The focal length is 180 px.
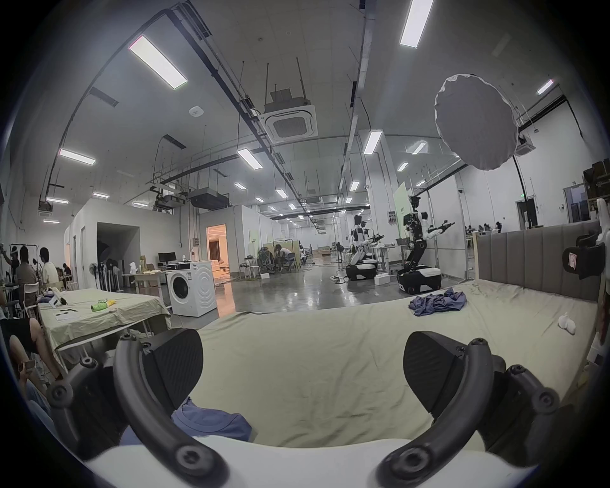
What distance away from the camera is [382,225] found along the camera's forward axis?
19.842ft

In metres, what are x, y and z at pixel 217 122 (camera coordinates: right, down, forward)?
(-2.847, -3.969, 4.532)

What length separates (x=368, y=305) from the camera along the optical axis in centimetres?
105.6

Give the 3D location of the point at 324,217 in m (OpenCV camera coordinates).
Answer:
(0.910, -1.286, 8.417)

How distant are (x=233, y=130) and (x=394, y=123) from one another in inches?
232.62

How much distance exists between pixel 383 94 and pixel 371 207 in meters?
4.026

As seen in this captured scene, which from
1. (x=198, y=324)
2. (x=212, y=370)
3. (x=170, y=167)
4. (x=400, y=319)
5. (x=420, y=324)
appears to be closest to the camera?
(x=212, y=370)

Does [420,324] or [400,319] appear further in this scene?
[400,319]

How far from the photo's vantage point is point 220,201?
268.12 inches

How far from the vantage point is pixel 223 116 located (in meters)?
4.345

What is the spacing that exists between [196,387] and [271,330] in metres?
0.507

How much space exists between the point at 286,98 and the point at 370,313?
5.642 metres

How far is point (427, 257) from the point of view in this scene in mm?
3509

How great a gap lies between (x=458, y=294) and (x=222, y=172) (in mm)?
9396

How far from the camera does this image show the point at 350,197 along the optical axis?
8.355 m

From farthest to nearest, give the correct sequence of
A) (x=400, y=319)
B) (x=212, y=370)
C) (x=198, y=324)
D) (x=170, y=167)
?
(x=170, y=167)
(x=198, y=324)
(x=400, y=319)
(x=212, y=370)

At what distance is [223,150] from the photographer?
595.3cm

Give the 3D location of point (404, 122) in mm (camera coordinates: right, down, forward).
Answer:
(3811, -4667, 5183)

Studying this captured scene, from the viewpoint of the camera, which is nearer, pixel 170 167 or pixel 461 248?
pixel 461 248

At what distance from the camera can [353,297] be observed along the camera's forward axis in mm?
2925

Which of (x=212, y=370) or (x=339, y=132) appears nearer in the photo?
(x=212, y=370)

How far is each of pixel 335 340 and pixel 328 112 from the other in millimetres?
6447

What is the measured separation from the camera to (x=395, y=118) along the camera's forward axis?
503.5 cm
